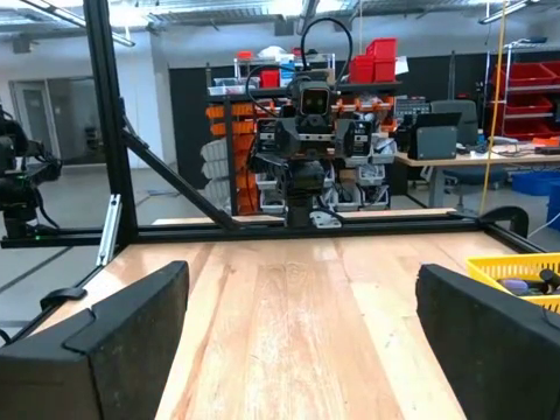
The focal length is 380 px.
For this image, determine the depth of pixel column 362, row 214. Answer in centimeters. No need to be exact. Answer: Around 90 cm.
how far away is pixel column 473, row 275 from the camera in this shot
Answer in centimeters. No need to be exact. Answer: Around 47 cm.
Which is closest to the camera between pixel column 317, row 258 and pixel column 240, row 102? Answer: Pixel column 317, row 258.
Need depth of pixel column 13, row 51 from the camera. Answer in centimeters. No need to be exact. Answer: Around 486 cm.
